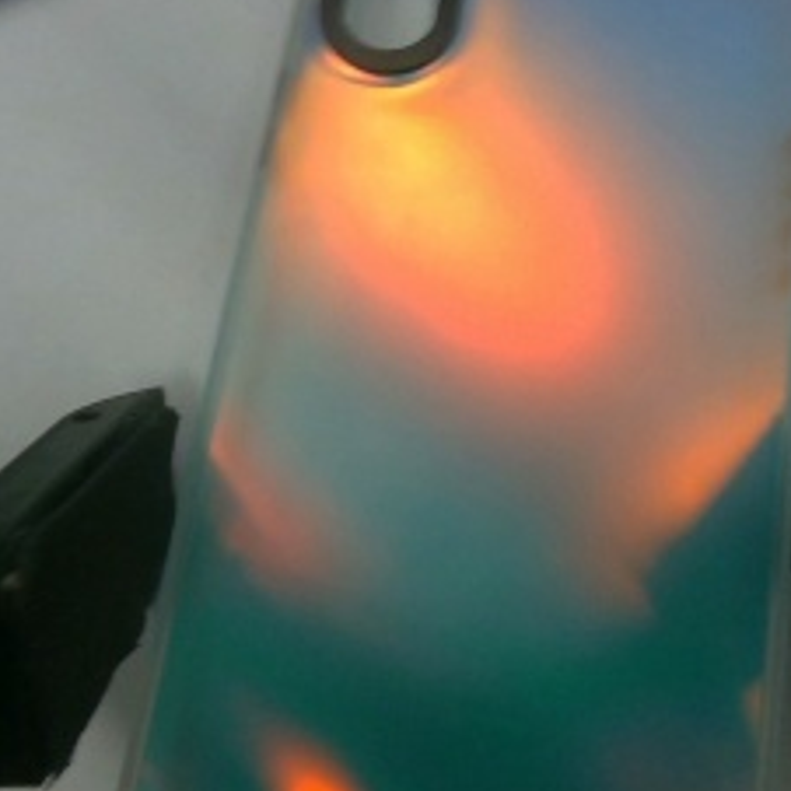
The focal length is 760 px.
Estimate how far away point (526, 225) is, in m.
0.106
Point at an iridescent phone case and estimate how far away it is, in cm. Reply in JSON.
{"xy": [477, 575], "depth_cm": 8.5}
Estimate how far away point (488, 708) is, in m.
0.083
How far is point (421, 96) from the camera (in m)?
0.110
